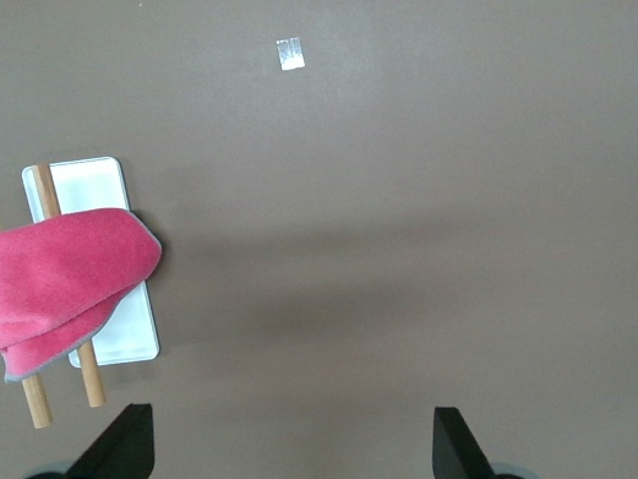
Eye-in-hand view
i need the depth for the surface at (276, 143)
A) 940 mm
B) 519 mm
B
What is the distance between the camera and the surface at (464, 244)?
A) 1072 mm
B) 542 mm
B
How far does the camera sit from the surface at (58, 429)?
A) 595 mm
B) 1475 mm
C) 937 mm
A
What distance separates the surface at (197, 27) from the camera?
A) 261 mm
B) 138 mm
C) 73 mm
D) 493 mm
D
